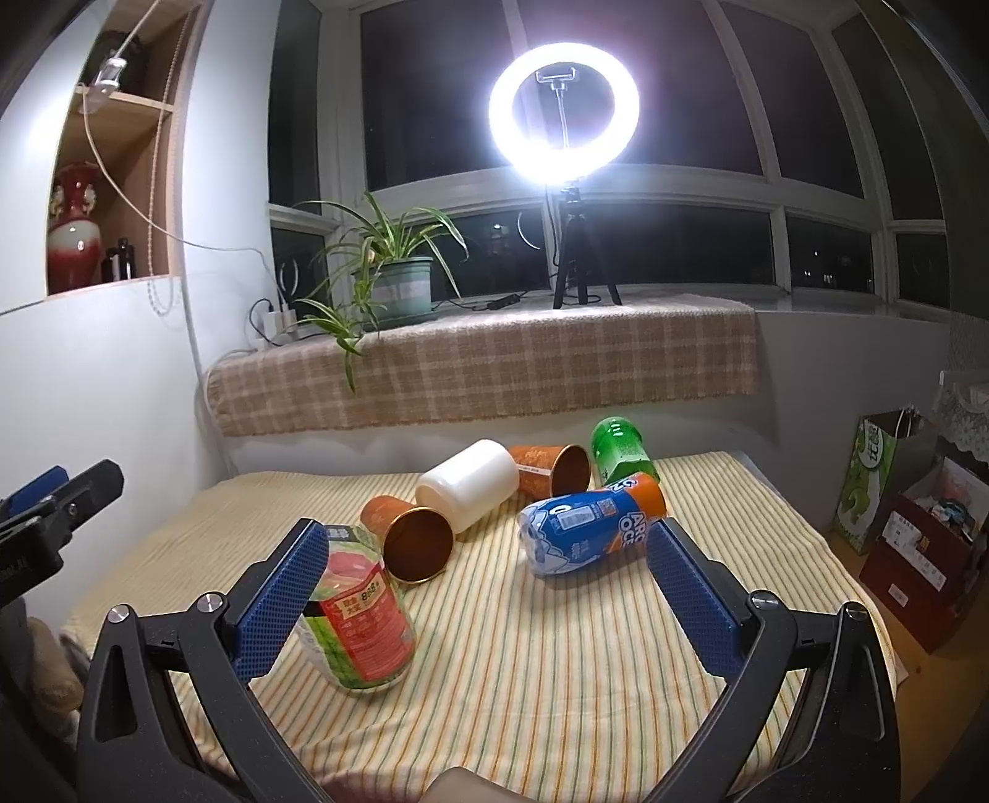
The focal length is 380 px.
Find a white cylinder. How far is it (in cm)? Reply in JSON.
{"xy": [479, 478], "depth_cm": 38.0}
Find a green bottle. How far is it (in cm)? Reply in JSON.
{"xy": [616, 441], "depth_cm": 41.4}
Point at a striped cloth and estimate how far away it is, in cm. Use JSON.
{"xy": [568, 687], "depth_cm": 19.6}
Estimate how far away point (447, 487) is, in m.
0.36
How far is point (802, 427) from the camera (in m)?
0.48
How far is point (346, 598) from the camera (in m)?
0.18
